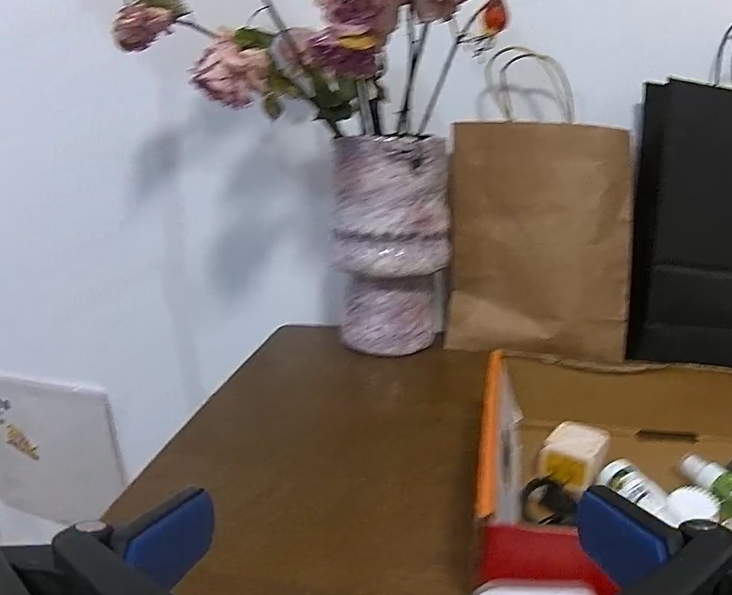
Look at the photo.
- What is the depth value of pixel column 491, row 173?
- Approximately 62.2 centimetres.
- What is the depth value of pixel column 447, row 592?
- Approximately 29.4 centimetres.
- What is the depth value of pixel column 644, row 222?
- Approximately 57.9 centimetres.
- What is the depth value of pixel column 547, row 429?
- Approximately 46.3 centimetres.
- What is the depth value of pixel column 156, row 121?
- Approximately 74.3 centimetres.
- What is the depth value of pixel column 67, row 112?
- Approximately 76.6 centimetres.
